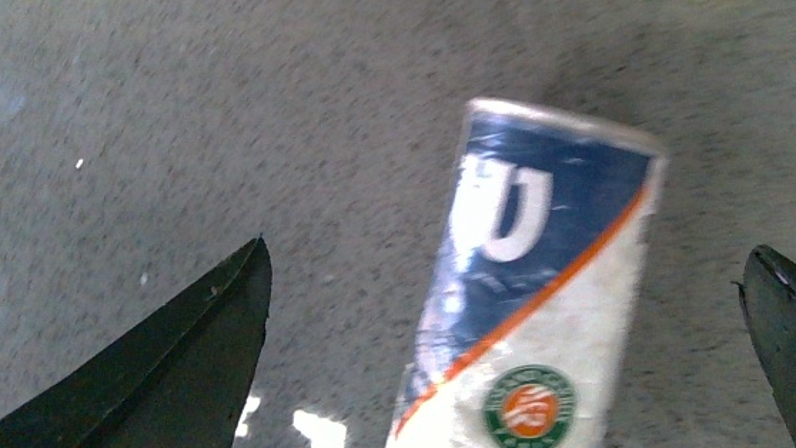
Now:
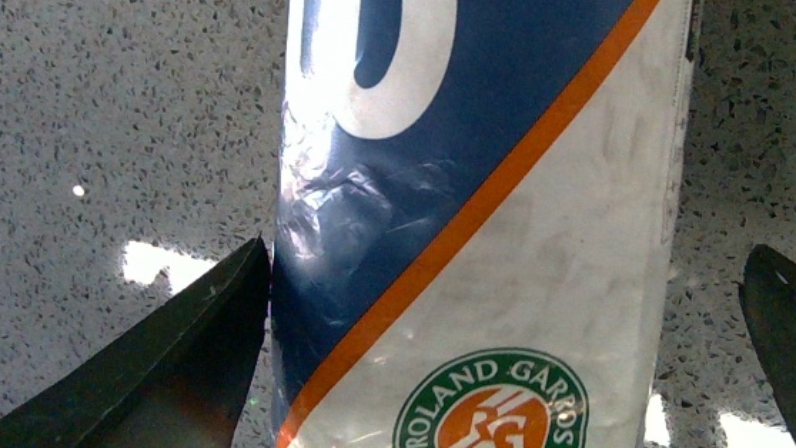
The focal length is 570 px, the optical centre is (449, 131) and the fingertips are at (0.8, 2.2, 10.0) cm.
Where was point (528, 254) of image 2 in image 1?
[559, 322]
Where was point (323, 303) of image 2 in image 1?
[463, 330]
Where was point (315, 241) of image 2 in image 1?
[462, 302]
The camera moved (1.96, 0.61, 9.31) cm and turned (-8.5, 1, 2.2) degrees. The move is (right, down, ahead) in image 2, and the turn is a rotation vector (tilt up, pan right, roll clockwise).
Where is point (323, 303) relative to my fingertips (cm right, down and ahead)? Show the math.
Same point in image 1: (463, 330)
Lens distortion: small
Without the rotation = (463, 330) rotated by (8.5, -1, -2.2) degrees = (458, 239)
Parallax in x = 458 − 323 = 135 px
Pixels from centre = 458 − 449 = 9 px
Depth = (focal length × move right − pixels from centre × move ahead) ÷ parallax = (570 × 1.96 − 9 × 9.31) ÷ 135 = (1117.2 − 83.79) ÷ 135 = 1033.41 ÷ 135 = 7.7 cm
Right of the camera = (x − centre x) × depth ÷ focal length = (323 − 449) × 7.7 ÷ 570 = -1.7 cm
Down from the camera = (y − centre y) × depth ÷ focal length = (303 − 131) × 7.7 ÷ 570 = 2.3 cm
From the fingertips = (right, down, depth) − fingertips = (-1.7, 2.3, 7.7) − (0.8, 2.2, 10.0) = (-2.5, 0.1, -2.3) cm
Between the fingers? maybe
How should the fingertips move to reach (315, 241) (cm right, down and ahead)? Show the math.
Same point in image 1: (462, 302)
Lens distortion: small
Without the rotation = (462, 302) rotated by (8.5, -1, -2.2) degrees = (457, 213)
Parallax in x = 457 − 315 = 142 px
Pixels from centre = 457 − 449 = 8 px
Depth = (focal length × move right − pixels from centre × move ahead) ÷ parallax = (570 × 1.96 − 8 × 9.31) ÷ 142 = (1117.2 − 74.48) ÷ 142 = 1042.72 ÷ 142 = 7.3 cm
Right of the camera = (x − centre x) × depth ÷ focal length = (315 − 449) × 7.3 ÷ 570 = -1.7 cm
Down from the camera = (y − centre y) × depth ÷ focal length = (241 − 131) × 7.3 ÷ 570 = 1.4 cm
From the fingertips = (right, down, depth) − fingertips = (-1.7, 1.4, 7.3) − (0.8, 2.2, 10.0) = (-2.5, -0.8, -2.7) cm
Between the fingers? no
